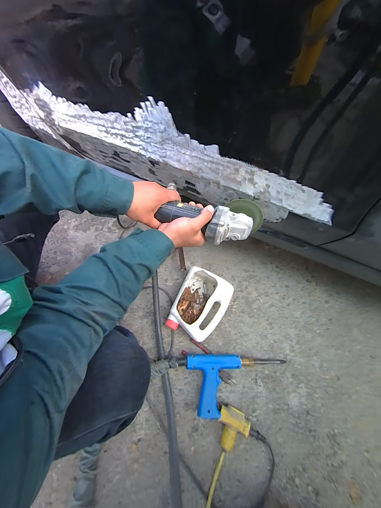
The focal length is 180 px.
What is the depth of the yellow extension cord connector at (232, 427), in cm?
49.6
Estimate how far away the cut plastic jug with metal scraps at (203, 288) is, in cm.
64.6
